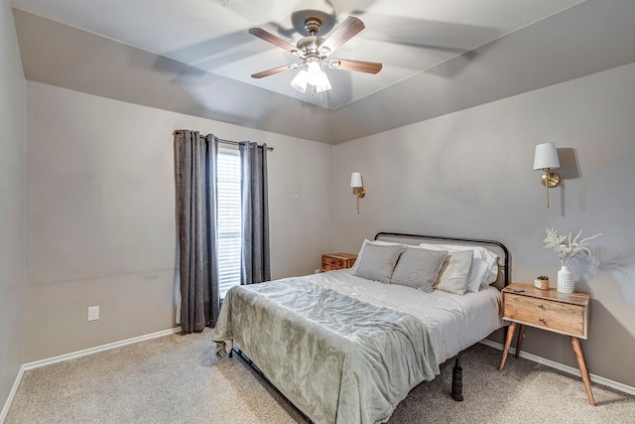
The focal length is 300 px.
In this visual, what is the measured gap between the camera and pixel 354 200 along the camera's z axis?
4.61 metres

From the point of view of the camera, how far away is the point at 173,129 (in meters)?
3.38

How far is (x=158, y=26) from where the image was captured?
7.66ft

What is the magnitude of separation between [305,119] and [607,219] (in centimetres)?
339

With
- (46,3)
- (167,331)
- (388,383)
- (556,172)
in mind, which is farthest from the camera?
(167,331)

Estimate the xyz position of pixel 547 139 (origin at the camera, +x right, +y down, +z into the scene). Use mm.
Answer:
(2080, -656, 2703)

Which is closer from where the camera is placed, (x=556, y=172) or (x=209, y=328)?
(x=556, y=172)

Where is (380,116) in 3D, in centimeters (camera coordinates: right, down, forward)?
(82, -124, 390)

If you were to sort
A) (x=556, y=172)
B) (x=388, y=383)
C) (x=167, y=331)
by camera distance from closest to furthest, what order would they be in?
(x=388, y=383)
(x=556, y=172)
(x=167, y=331)

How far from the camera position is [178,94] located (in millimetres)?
3201

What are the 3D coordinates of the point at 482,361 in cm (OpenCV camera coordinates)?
(152, 138, 275)

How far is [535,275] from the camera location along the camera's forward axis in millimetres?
2768

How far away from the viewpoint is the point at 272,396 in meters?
2.23

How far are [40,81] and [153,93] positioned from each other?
880mm

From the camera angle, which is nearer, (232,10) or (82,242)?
(232,10)

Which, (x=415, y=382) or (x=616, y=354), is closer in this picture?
(x=415, y=382)

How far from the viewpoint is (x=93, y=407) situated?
6.93 ft

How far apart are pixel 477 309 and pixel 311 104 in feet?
10.1

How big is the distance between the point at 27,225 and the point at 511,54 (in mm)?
4435

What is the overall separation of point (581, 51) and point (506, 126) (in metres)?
0.78

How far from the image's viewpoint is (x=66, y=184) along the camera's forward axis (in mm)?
2791

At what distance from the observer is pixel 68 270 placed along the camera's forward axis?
280 centimetres

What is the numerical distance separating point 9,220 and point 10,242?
158 millimetres
